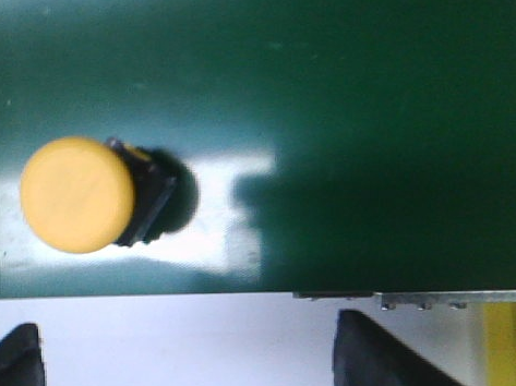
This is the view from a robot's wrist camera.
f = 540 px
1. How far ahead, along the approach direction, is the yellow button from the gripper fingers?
69mm
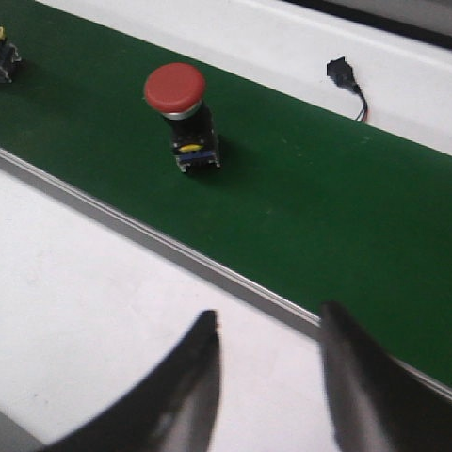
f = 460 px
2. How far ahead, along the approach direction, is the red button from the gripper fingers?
175mm
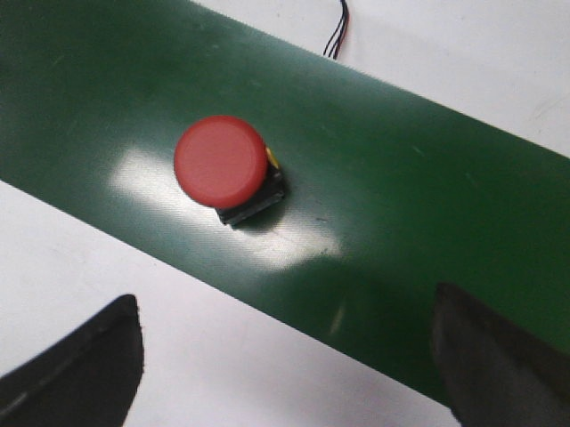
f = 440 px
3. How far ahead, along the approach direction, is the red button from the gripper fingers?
69mm
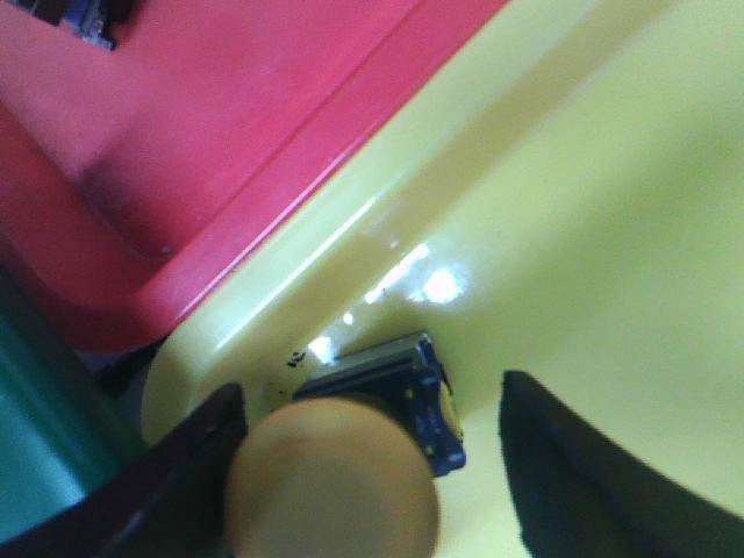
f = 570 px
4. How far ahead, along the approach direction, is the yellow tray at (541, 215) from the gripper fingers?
59mm
